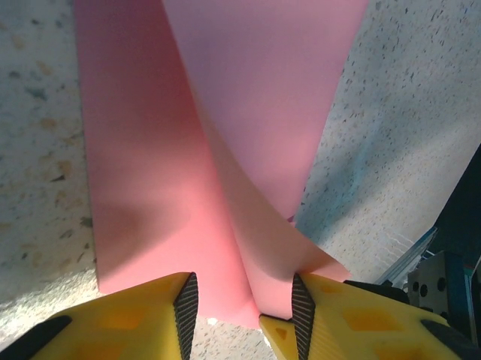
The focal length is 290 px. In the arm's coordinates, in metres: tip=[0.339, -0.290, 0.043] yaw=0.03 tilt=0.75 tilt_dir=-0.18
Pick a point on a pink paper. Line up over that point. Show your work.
Pink paper: at (143, 187)
Where the gripper would land: (193, 236)
Error right in the image ≈ -0.014 m
Error up in the image ≈ 0.029 m
Image right, in the arm's axes = (cos(yaw), sin(yaw)) = (cos(0.03), sin(0.03)) = (1.000, 0.030)
Image up, in the arm's axes = (-sin(yaw), cos(yaw)) = (-0.030, 1.000)
Move = error right × image right + error up × image up = -0.014 × (1.000, 0.030) + 0.029 × (-0.030, 1.000) = (-0.015, 0.029) m
Target = tip + move = (0.339, -0.290) + (-0.015, 0.029) = (0.324, -0.261) m
Length of the move = √((-0.015)² + 0.029²) = 0.033 m
Lined up before the move (within 0.02 m)? 0.033 ≥ 0.02, so no
